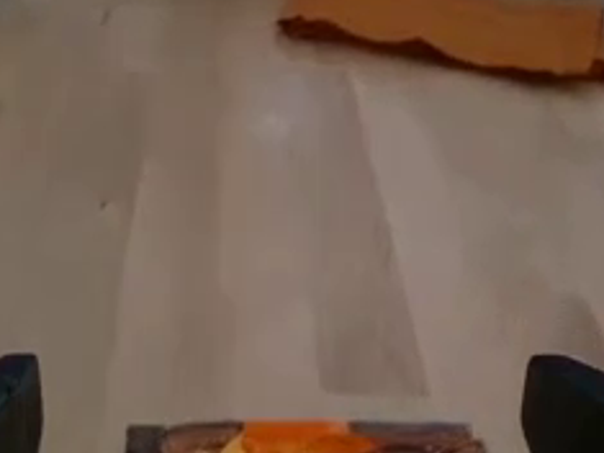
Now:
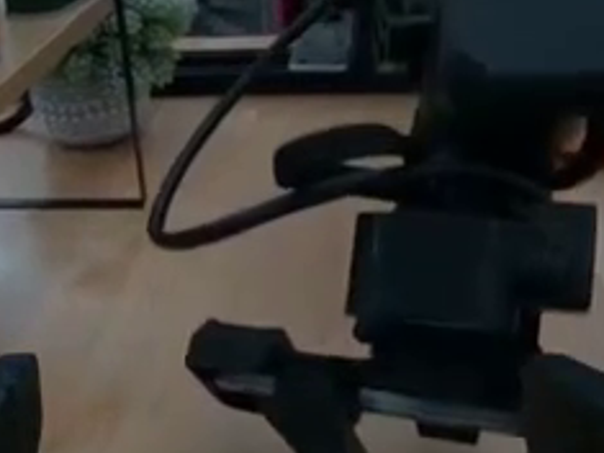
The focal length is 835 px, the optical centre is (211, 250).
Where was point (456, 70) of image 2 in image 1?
moved
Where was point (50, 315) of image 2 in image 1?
out of view
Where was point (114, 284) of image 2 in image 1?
out of view
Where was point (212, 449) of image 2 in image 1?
out of view
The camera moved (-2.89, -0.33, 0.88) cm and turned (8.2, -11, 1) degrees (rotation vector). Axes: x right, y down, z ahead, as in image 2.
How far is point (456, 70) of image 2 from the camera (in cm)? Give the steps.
In image 1: it moved, so can't triangulate
Depth ≈ 22.7 cm
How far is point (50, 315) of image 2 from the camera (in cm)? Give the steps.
In image 1: out of view, so can't triangulate
Depth ≈ 45.2 cm
